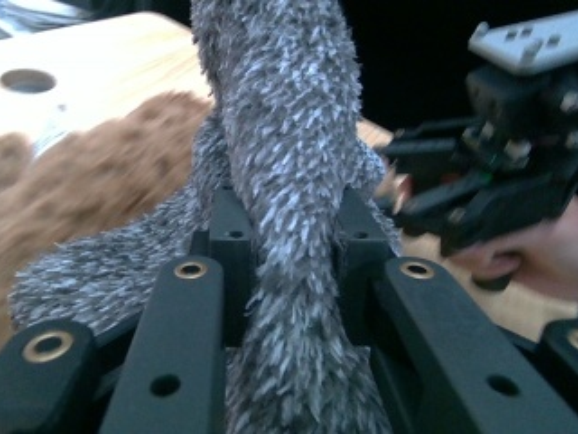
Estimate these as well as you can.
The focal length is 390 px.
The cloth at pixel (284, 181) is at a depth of 9 cm.
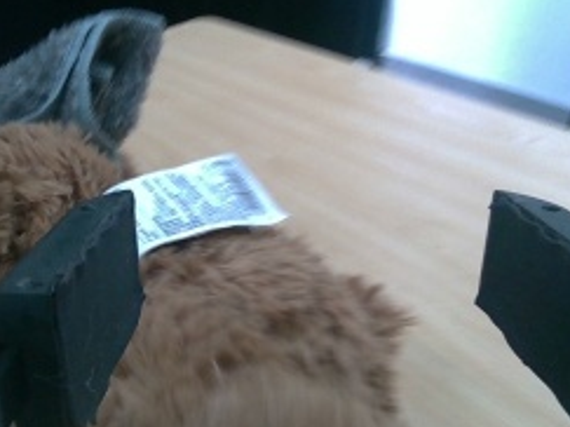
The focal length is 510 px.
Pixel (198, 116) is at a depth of 48 cm.
